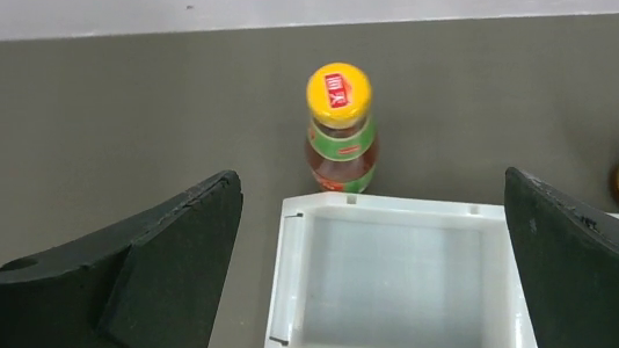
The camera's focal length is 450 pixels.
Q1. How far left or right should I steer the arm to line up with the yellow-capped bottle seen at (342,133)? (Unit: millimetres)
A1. 15 millimetres to the left.

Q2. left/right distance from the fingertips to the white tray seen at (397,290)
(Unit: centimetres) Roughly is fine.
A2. 2 centimetres to the right.

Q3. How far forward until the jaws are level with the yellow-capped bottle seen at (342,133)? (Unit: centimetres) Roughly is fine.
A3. 7 centimetres.

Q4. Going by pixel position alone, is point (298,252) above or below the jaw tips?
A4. Below.

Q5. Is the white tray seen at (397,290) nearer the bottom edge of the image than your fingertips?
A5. Yes.

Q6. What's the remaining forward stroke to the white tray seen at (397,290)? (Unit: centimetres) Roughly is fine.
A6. 5 centimetres.

